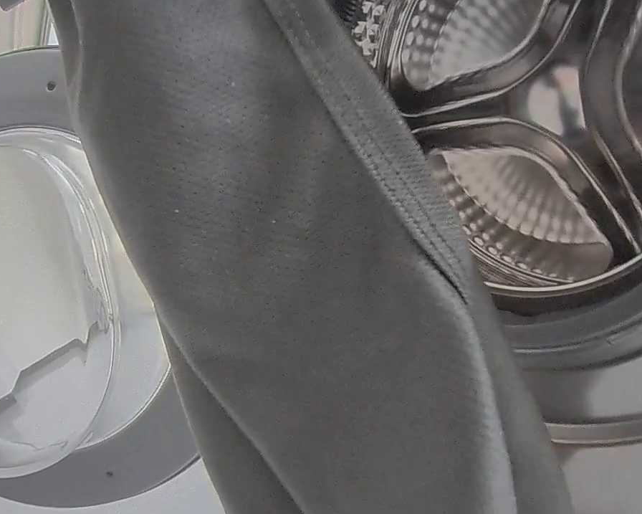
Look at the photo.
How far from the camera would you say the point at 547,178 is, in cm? About 44.3 centimetres.
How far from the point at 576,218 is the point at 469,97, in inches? Estimated: 8.3 inches.
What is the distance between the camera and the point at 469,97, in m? Somewhere near 0.470 metres.
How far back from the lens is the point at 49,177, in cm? It's about 28.6 centimetres away.
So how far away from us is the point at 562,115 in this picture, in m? Approximately 0.394 metres.
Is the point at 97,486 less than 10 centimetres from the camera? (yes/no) no
